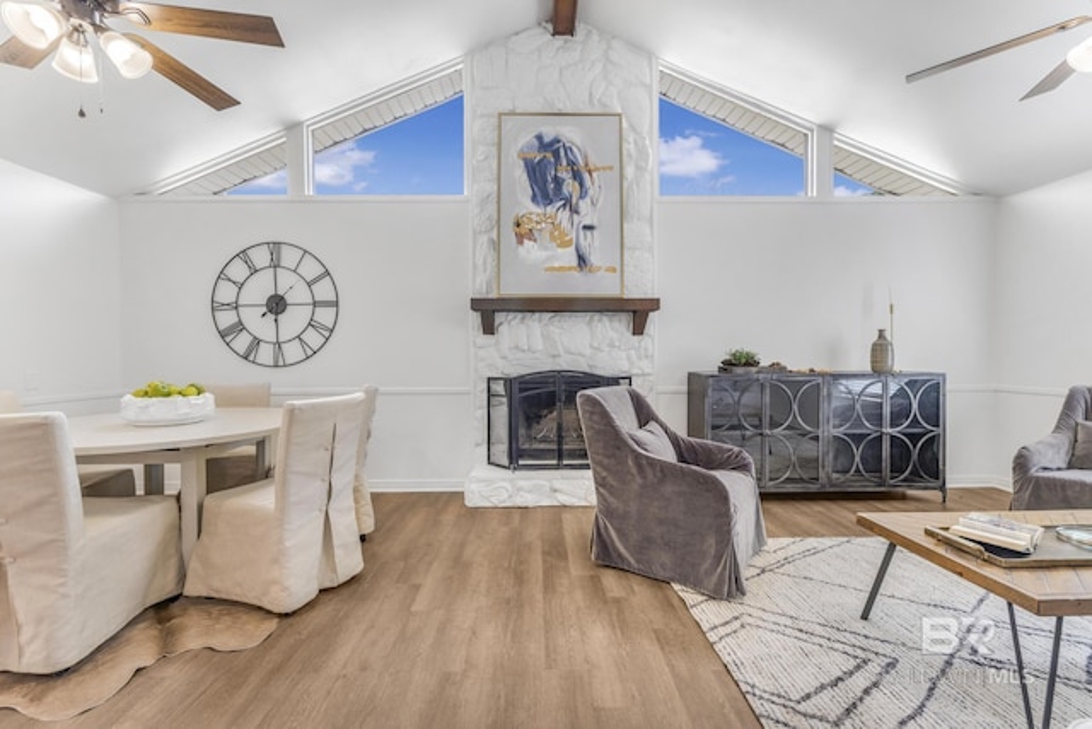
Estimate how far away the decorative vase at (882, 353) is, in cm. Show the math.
Endpoints: (881, 328), (881, 374)
Real span ≈ 33.5 cm
Span in the image = 374 − 328 = 46 px
Focal length ≈ 550 px
Depth = focal length × real span ÷ span in the image = 550 × 33.5 ÷ 46 = 400.5 cm
